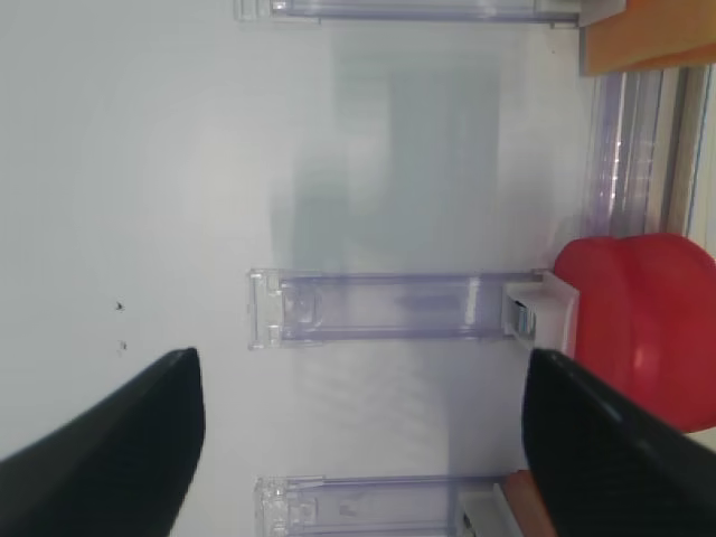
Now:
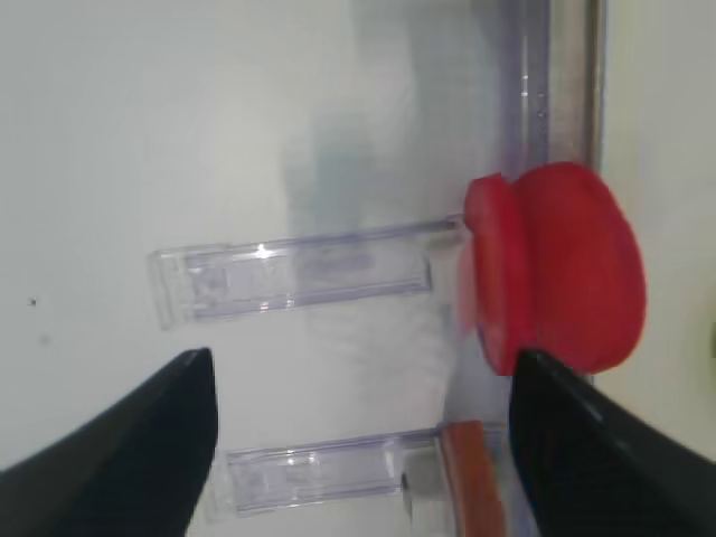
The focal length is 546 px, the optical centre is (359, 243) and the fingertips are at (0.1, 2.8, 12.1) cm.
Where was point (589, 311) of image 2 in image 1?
[703, 373]
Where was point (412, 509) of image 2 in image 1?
out of view
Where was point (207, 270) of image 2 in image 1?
[299, 294]
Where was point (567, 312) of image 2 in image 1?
[682, 372]
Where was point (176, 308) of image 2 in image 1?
[262, 327]
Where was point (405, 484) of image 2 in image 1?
[467, 526]
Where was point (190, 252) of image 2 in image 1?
[286, 274]
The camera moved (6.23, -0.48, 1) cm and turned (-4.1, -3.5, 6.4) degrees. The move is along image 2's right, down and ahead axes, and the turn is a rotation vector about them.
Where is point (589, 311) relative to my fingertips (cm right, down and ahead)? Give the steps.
Same point in image 1: (703, 373)
Lens distortion: small
Without the rotation = (703, 373) rotated by (4.1, 3.5, -6.4) degrees = (758, 295)
Disparity in x = 758 − 589 = 169 px
Pixels from centre = 758 − 359 = 399 px
Depth = (focal length × move right − pixels from centre × move ahead) / disparity = (546 × 6.23 − 399 × 1) / 169 = (3401.58 − 399) / 169 = 3002.58 / 169 = 17.8 cm
Right of the camera = (x − centre x) × depth / focal length = (589 − 359) × 17.8 / 546 = 7.5 cm
Down from the camera = (y − centre y) × depth / focal length = (311 − 243) × 17.8 / 546 = 2.2 cm
From the fingertips = (right, down, depth) − fingertips = (7.5, 2.2, 17.8) − (0.1, 2.8, 12.1) = (7.4, -0.6, 5.7) cm
Would closing now pinch that exact spot? no
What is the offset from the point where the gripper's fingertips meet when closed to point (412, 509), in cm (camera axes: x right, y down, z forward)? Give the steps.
Same point in image 1: out of view, so can't triangulate
Estimated depth ≈ 25.4 cm
Right of the camera ≈ 2.4 cm
Down from the camera ≈ 12.2 cm
From the fingertips = (right, down, depth) − fingertips = (2.4, 12.2, 25.4) − (0.1, 2.8, 12.1) = (2.3, 9.4, 13.3) cm
Would closing now pinch that exact spot? no
